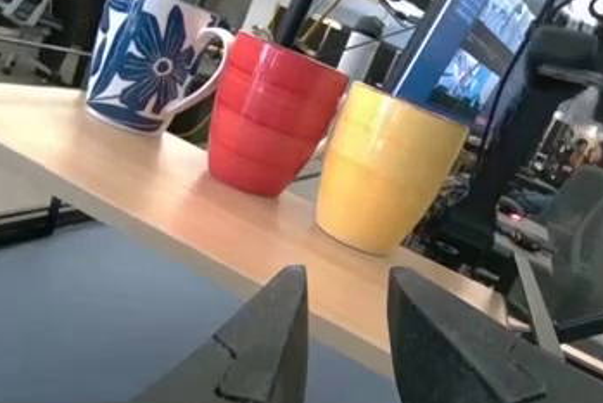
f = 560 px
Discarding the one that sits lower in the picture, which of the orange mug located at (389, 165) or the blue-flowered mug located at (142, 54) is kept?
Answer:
The blue-flowered mug.
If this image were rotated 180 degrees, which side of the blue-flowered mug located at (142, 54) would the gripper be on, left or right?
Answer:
Left.
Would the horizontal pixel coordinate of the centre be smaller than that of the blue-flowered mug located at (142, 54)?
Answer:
No.
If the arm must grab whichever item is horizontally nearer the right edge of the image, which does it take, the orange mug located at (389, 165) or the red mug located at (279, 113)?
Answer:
The orange mug.
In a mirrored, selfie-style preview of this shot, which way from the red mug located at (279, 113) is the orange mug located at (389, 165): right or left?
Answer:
Left.
